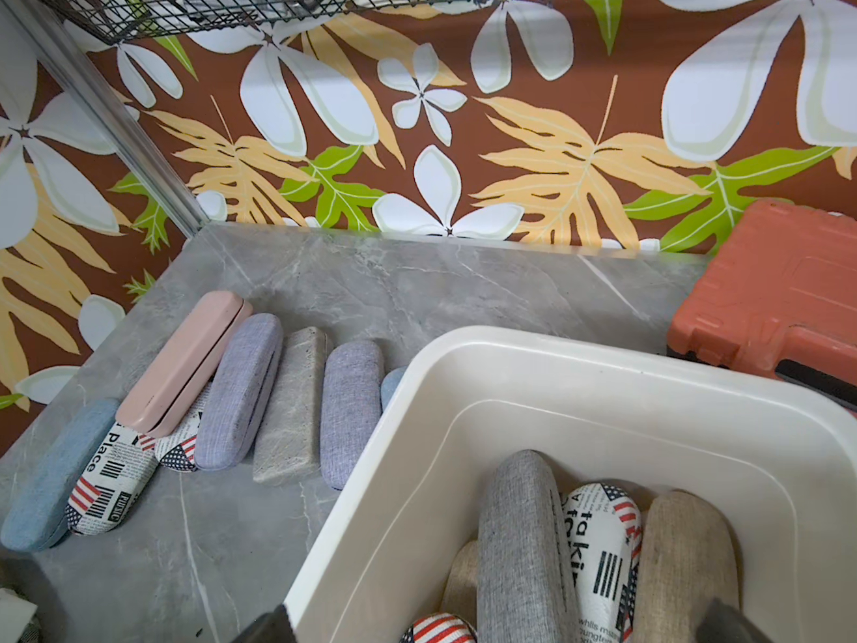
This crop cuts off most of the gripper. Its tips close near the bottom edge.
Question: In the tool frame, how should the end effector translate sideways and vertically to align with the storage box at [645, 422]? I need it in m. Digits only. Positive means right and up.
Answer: 0.090, -0.041

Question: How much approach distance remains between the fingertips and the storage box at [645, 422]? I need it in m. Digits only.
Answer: 0.154

